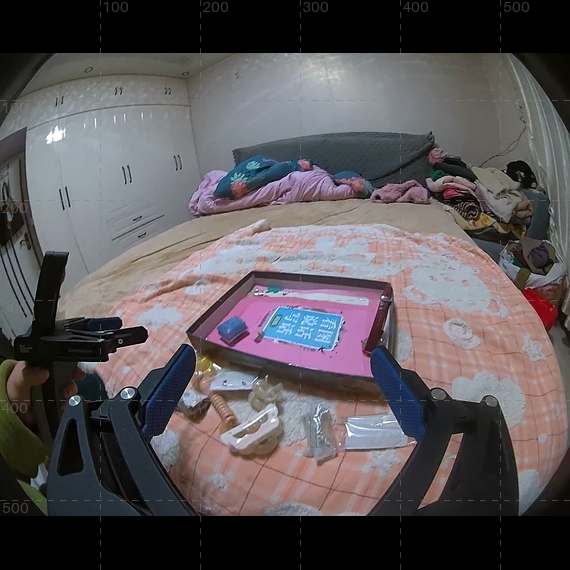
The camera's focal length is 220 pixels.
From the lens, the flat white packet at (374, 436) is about 180 millimeters away.
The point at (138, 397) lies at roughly 63 millimeters from the camera.
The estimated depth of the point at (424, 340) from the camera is 282 millimeters.
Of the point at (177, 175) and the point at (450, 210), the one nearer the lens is the point at (450, 210).
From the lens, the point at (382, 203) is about 1259 millimeters away.
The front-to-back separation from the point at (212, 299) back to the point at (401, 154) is 1038 millimeters.
